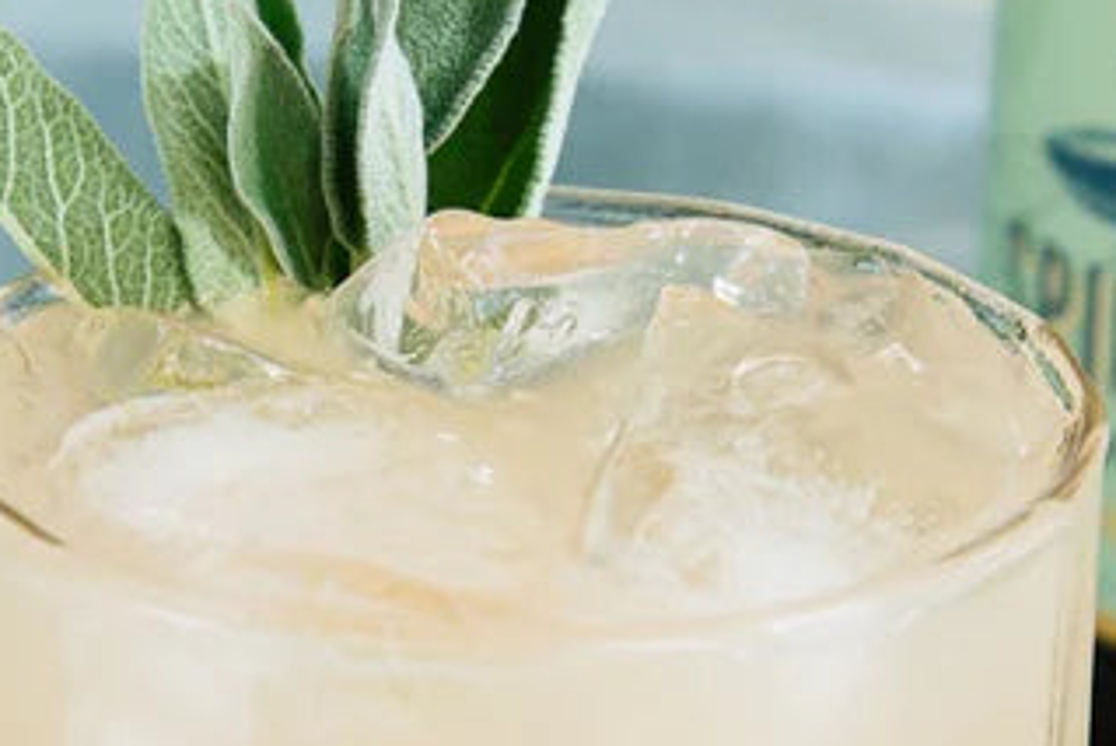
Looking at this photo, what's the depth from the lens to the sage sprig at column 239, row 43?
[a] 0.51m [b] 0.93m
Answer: [a]
